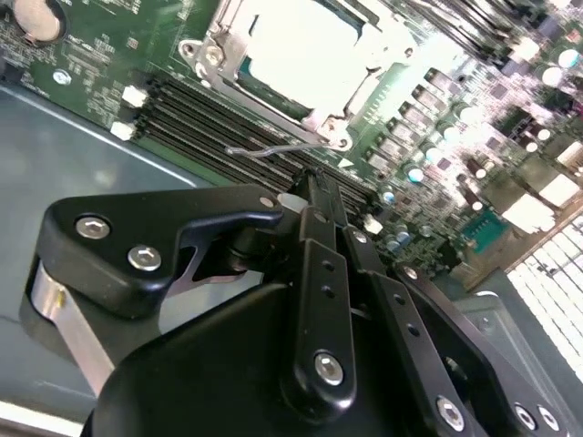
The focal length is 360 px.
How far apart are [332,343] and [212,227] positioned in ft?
0.14

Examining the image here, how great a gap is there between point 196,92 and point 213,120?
1.7 centimetres

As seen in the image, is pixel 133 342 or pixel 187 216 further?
pixel 187 216

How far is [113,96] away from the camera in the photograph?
194mm

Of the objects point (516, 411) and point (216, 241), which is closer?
point (516, 411)

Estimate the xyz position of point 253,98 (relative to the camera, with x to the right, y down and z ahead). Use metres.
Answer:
(-0.019, -0.062, 0.190)

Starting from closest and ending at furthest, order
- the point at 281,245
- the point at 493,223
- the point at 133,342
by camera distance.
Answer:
1. the point at 133,342
2. the point at 281,245
3. the point at 493,223

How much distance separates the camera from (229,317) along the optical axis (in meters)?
0.07

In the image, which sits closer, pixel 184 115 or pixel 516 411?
pixel 516 411

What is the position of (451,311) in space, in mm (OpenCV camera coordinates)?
(48, 29, 106)

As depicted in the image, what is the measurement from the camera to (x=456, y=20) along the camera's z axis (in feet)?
0.56

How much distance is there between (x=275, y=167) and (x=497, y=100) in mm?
126

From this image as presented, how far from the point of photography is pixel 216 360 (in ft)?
0.21

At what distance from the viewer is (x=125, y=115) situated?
0.18 metres

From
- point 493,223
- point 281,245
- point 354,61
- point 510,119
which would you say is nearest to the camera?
point 281,245

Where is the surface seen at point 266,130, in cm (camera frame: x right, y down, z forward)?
(-1.3, -4.7, 20.1)

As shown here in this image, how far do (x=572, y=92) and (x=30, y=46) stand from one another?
0.28m

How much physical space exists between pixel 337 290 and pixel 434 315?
0.04m

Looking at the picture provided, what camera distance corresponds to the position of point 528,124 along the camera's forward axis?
0.618ft

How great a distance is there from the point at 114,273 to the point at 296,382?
0.126 feet

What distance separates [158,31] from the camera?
176 millimetres

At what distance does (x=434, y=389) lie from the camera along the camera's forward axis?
0.225 feet

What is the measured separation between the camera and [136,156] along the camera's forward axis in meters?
0.20
